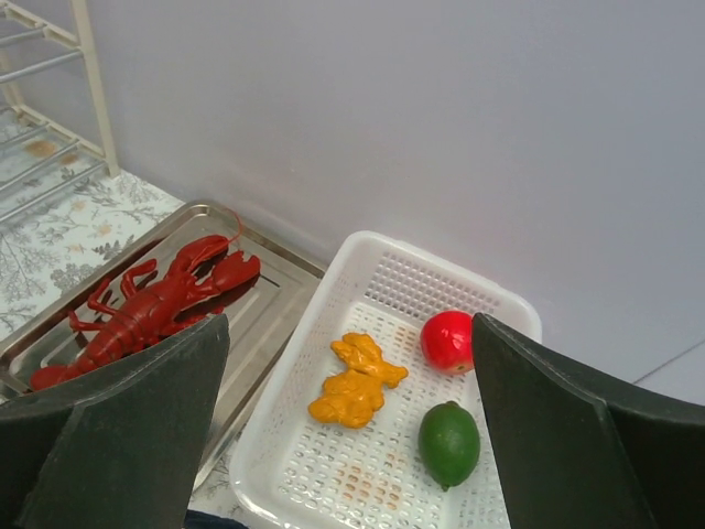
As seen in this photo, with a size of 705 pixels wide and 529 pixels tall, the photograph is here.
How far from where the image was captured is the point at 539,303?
0.556 m

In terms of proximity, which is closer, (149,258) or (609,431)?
(609,431)

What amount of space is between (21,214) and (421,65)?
0.538 meters

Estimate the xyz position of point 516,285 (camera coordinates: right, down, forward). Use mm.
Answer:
(208, 21, 551)

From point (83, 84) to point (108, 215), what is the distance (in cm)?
17.6

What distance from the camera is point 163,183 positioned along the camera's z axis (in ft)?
2.153

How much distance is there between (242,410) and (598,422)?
1.482 ft

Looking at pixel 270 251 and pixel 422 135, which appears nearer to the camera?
pixel 422 135

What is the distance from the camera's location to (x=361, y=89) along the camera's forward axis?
0.461m

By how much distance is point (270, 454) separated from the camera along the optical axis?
16.59 inches

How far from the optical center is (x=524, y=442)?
0.102 metres

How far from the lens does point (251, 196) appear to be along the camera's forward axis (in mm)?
619

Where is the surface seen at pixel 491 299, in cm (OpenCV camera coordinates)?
(17.8, 3.8, 55.4)

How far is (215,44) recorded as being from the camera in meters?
0.489

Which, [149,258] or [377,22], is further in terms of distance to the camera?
[149,258]

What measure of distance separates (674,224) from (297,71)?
42.3 cm

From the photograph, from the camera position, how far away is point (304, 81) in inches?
18.85
